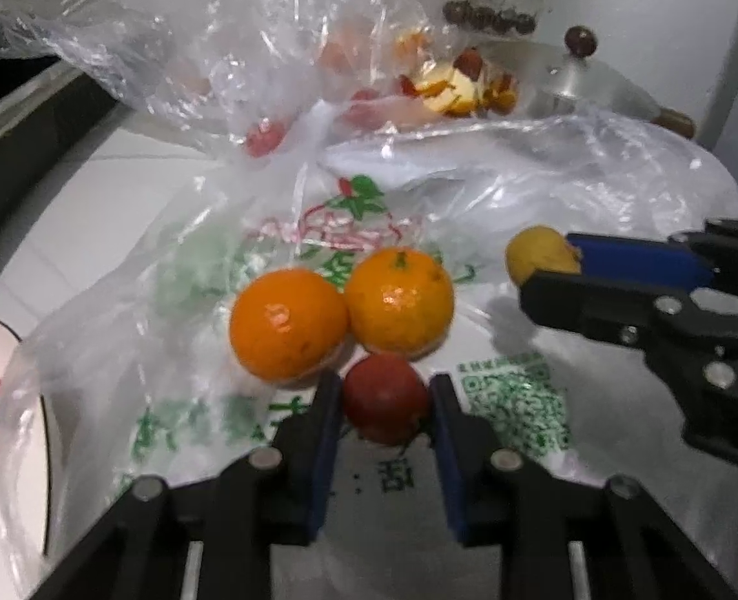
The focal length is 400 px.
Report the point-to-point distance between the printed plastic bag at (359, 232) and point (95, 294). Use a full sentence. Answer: Measured in 3D, the distance from the printed plastic bag at (359, 232) to point (95, 294) is 120 millimeters.
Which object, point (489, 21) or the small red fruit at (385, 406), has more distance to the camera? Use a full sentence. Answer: Comparing point (489, 21) with the small red fruit at (385, 406), the object at greater depth is point (489, 21).
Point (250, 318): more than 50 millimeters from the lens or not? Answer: yep
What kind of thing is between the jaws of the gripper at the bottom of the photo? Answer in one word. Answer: Fruit
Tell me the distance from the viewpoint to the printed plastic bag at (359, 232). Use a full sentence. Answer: The printed plastic bag at (359, 232) lies at roughly 183 millimeters from the camera.
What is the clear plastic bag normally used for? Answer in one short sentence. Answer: It is used for carrying or storing things such as groceries.
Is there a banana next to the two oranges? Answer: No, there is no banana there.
